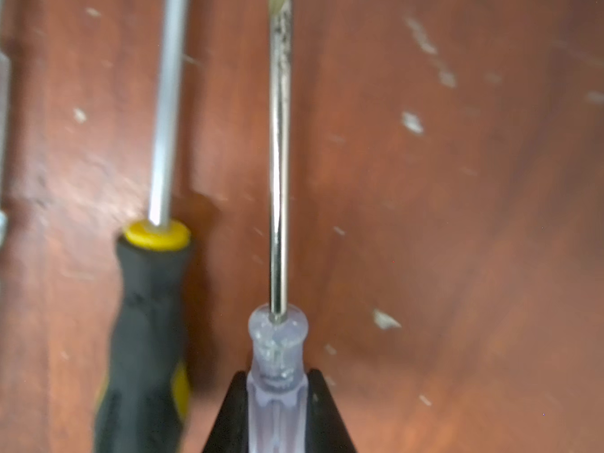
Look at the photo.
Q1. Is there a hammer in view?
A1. No, no hammer in view.

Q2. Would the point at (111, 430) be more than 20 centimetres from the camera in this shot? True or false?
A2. false

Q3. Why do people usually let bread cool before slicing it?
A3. Cooling lets the crumb set so the loaf slices cleanly instead of turning gummy.

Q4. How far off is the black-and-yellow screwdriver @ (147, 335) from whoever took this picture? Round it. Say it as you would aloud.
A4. seven centimetres

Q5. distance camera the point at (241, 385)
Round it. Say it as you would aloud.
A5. nine centimetres

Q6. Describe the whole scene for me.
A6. A wrist camera looks down at a scuffed reddish-brown wooden surface with pale chips in it. A screwdriver with a clear handle sits between two dark gripper fingers at the bottom, and a black-and-yellow-handled one lies to its left. Part of another metallic object shows at the left edge.

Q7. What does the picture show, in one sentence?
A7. A close-up of hand tools on a worn wooden surface, with a gripper's dark fingers around one clear handle.

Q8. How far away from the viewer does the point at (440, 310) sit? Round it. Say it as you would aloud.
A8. ten centimetres

